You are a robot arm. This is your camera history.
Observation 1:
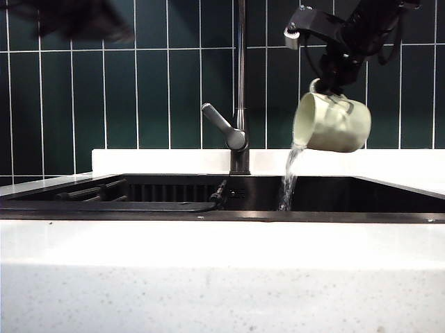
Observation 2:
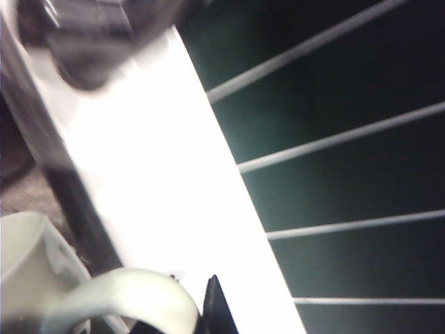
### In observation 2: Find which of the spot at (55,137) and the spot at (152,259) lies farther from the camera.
the spot at (152,259)

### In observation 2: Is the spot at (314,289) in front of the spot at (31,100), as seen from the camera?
no

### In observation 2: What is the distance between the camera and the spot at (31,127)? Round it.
It's roughly 23 centimetres from the lens.

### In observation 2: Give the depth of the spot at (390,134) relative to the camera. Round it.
About 24 centimetres.

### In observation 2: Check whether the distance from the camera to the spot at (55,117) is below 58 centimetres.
yes

